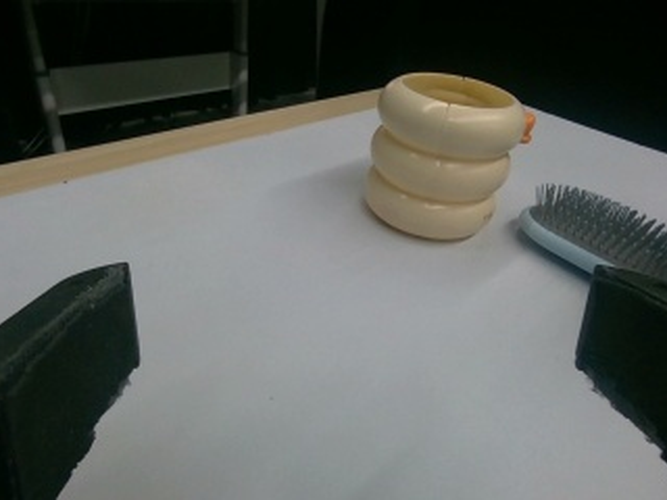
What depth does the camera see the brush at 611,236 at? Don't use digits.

Thirty-two centimetres.

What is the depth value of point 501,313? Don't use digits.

Twenty-nine centimetres.

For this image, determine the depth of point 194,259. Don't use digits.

Twenty-nine centimetres.

